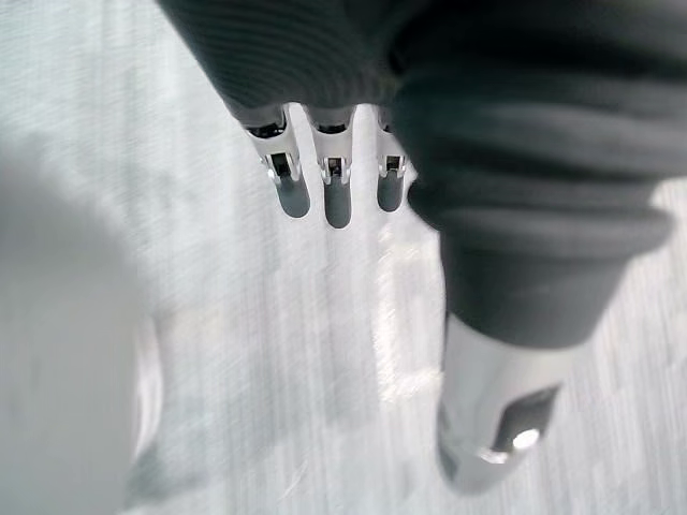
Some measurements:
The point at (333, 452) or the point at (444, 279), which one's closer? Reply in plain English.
The nearer one is the point at (444, 279).
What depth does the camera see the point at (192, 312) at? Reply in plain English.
Looks like 482 millimeters.
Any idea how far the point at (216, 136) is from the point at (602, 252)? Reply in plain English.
579 millimeters
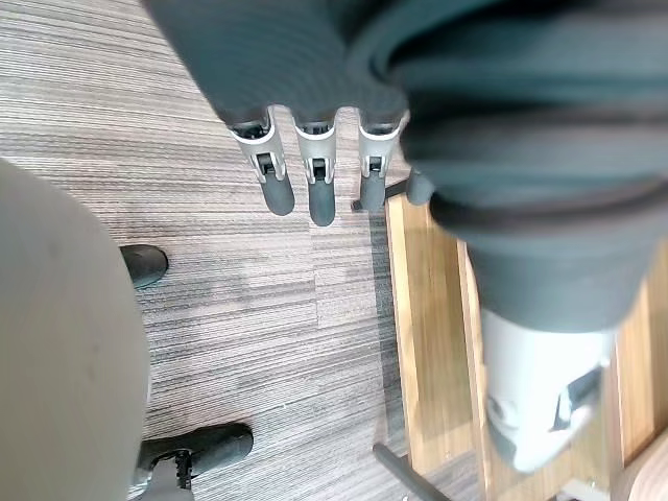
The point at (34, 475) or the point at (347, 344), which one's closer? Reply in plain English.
The nearer one is the point at (34, 475).
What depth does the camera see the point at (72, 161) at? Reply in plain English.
Looks like 439 millimeters.
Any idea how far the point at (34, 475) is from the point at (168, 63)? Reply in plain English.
575 millimeters
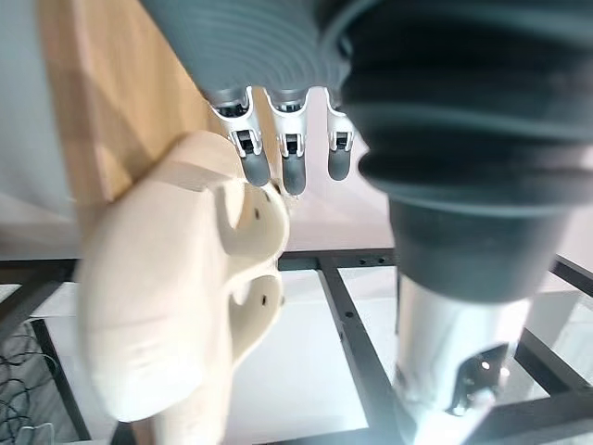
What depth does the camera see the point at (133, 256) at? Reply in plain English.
Looks like 98 millimeters.
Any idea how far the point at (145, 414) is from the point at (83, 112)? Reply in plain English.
107 millimeters
